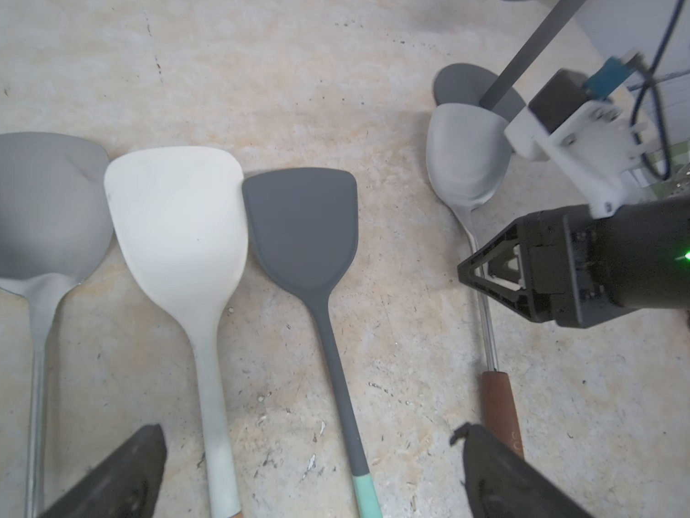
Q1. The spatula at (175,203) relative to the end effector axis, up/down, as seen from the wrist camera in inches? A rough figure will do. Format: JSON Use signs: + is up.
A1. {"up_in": 1}

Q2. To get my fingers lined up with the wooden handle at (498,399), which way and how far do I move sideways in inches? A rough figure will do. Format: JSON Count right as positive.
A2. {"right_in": 6}

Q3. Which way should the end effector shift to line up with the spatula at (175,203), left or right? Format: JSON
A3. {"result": "left"}

